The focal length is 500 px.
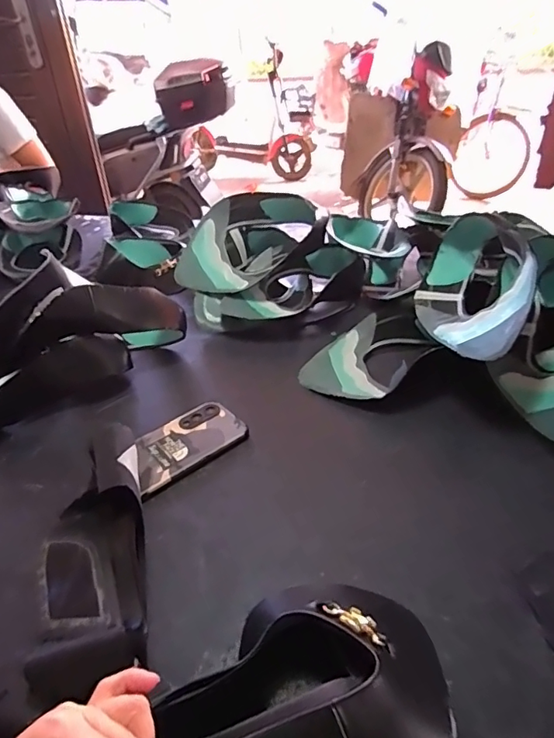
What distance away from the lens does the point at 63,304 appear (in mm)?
618

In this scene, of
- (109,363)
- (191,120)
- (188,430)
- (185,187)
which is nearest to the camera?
(188,430)

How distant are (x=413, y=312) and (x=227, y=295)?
0.915 feet

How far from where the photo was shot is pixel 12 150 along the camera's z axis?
56.61 inches

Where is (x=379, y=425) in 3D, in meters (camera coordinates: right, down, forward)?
(0.119, 0.066, 0.580)

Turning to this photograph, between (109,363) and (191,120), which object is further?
(191,120)

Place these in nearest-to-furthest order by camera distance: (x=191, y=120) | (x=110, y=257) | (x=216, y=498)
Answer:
(x=216, y=498) → (x=110, y=257) → (x=191, y=120)

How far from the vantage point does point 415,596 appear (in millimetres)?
419

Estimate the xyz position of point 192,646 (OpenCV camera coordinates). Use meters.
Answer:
(-0.066, 0.216, 0.389)

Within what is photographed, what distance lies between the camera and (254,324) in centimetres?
75.9

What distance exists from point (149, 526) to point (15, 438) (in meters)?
0.228

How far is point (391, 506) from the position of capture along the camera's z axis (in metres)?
0.495

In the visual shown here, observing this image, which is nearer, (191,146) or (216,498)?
(216,498)

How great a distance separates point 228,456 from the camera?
1.819ft

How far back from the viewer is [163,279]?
850 millimetres

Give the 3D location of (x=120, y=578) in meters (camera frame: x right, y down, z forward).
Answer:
(-0.137, 0.183, 0.436)

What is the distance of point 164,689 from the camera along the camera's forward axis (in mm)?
363

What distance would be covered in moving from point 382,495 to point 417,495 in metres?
0.034

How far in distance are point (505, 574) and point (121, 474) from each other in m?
0.354

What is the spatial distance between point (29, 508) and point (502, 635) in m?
0.442

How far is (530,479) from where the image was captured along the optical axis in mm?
518

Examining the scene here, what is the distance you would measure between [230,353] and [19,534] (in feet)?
1.156

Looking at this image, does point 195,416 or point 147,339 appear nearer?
point 195,416
